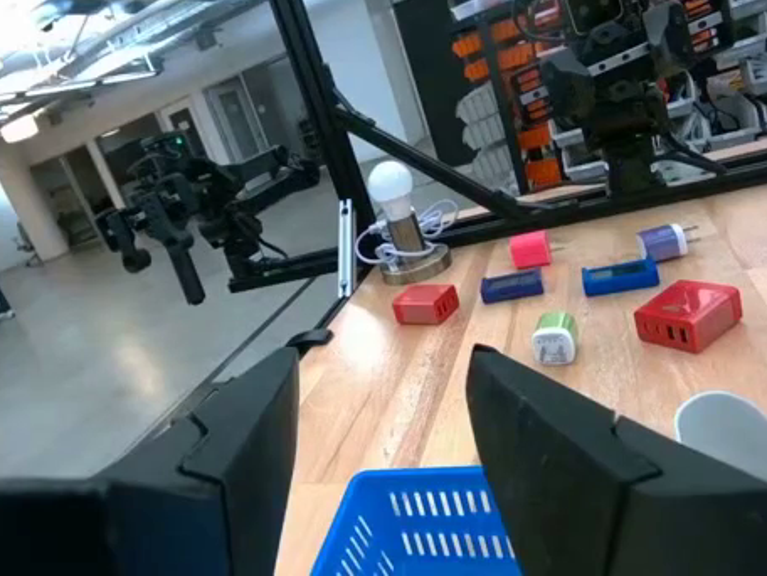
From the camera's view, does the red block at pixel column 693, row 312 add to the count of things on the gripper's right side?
Yes.
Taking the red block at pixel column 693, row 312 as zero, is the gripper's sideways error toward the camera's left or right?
Left.
